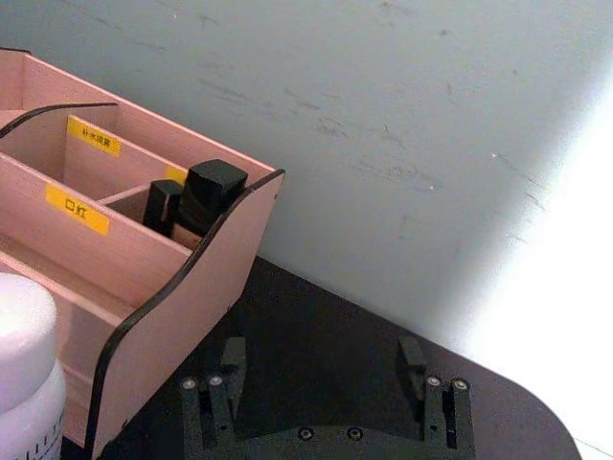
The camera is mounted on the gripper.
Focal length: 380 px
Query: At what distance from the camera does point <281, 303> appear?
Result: Maybe 0.388 metres.
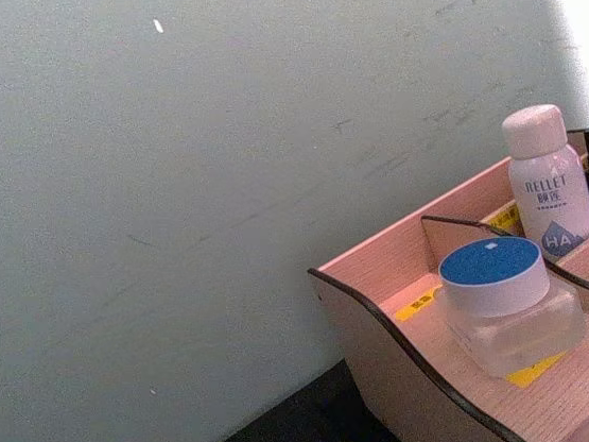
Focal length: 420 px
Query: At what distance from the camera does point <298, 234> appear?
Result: Maybe 0.409 metres.
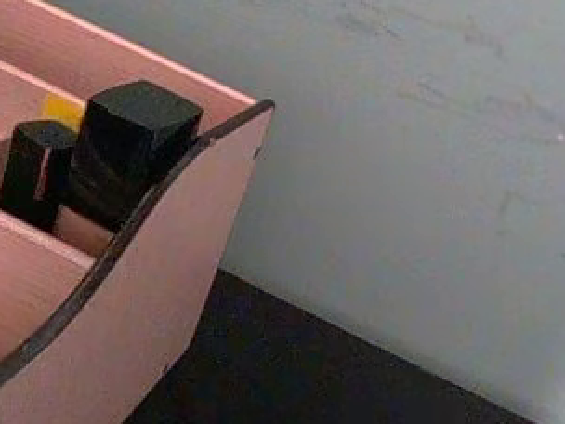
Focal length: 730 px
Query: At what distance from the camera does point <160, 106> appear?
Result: Maybe 0.247 metres.
